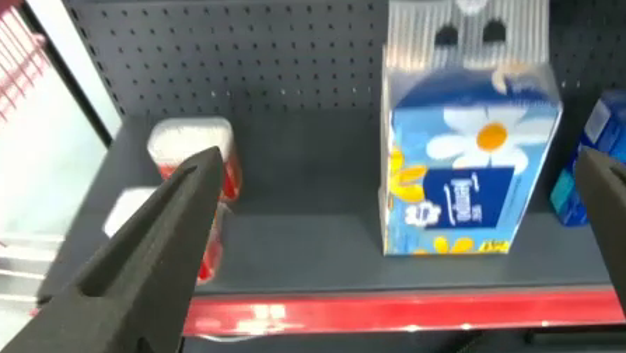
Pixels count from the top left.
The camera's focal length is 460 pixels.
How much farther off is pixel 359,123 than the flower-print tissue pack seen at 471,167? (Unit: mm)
Roughly 254 mm
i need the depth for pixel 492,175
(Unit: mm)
Roughly 389 mm
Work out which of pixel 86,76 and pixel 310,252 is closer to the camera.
Pixel 310,252
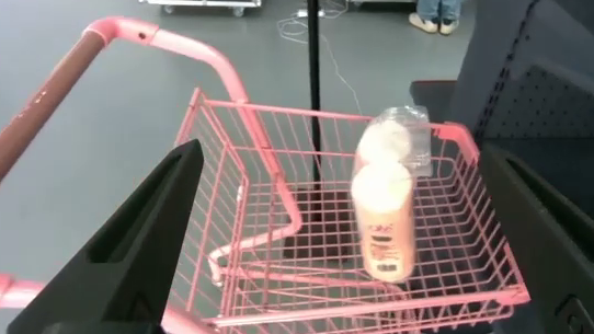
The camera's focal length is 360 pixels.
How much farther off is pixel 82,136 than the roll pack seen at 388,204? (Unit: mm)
Roughly 1270 mm
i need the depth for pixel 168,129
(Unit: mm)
Roughly 1711 mm
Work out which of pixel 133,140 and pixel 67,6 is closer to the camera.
Pixel 133,140
